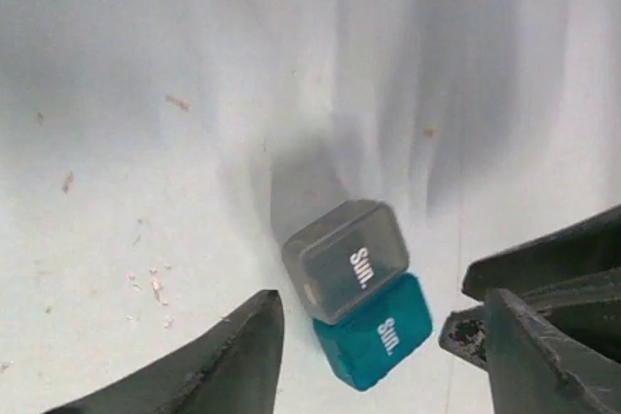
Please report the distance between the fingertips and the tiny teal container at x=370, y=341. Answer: approximately 5.8 centimeters
